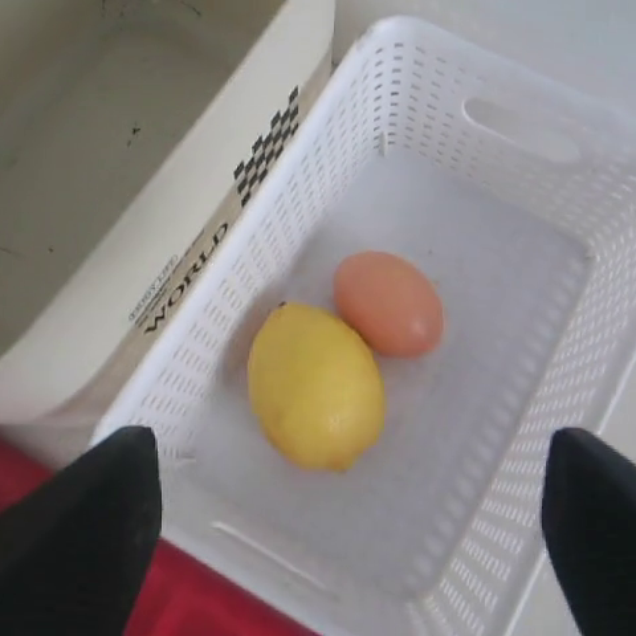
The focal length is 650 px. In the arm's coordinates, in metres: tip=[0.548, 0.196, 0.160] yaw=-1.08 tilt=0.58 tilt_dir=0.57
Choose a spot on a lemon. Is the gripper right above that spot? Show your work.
Lemon: at (316, 378)
Where the gripper would land: (361, 453)
Gap right in the picture ≈ -0.018 m
Gap up in the picture ≈ 0.029 m
Picture right, in the arm's axes = (cos(yaw), sin(yaw)) = (cos(-1.08), sin(-1.08)) = (0.471, -0.882)
Picture up, in the arm's axes = (-sin(yaw), cos(yaw)) = (0.882, 0.471)
Move = gap right × picture right + gap up × picture up = -0.018 × (0.471, -0.882) + 0.029 × (0.882, 0.471) = (0.017, 0.030) m
Target = tip + move = (0.548, 0.196) + (0.017, 0.030) = (0.565, 0.226) m
Distance to move = √(0.017² + 0.030²) = 0.034 m
Lined up (within 0.02 m)? 0.034 ≥ 0.02, so no
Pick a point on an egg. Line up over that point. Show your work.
Egg: at (386, 298)
Where the gripper would land: (361, 453)
Gap right in the picture ≈ 0.010 m
Gap up in the picture ≈ 0.065 m
Picture right, in the arm's axes = (cos(yaw), sin(yaw)) = (cos(-1.08), sin(-1.08)) = (0.471, -0.882)
Picture up, in the arm's axes = (-sin(yaw), cos(yaw)) = (0.882, 0.471)
Move = gap right × picture right + gap up × picture up = 0.010 × (0.471, -0.882) + 0.065 × (0.882, 0.471) = (0.062, 0.022) m
Target = tip + move = (0.548, 0.196) + (0.062, 0.022) = (0.610, 0.218) m
Distance to move = √(0.062² + 0.022²) = 0.066 m
Lined up before the move (within 0.02 m)? 0.066 ≥ 0.02, so no
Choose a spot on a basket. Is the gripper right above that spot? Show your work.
Basket: at (547, 211)
Where the gripper would land: (361, 453)
Gap right in the picture ≈ 0.088 m
Gap up in the picture ≈ 0.115 m
Picture right, in the arm's axes = (cos(yaw), sin(yaw)) = (cos(-1.08), sin(-1.08)) = (0.471, -0.882)
Picture up, in the arm's axes = (-sin(yaw), cos(yaw)) = (0.882, 0.471)
Move = gap right × picture right + gap up × picture up = 0.088 × (0.471, -0.882) + 0.115 × (0.882, 0.471) = (0.143, -0.023) m
Target = tip + move = (0.548, 0.196) + (0.143, -0.023) = (0.691, 0.173) m
Distance to move = √(0.143² + (-0.023)²) = 0.145 m
Lined up (within 0.02 m)? 0.145 ≥ 0.02, so no
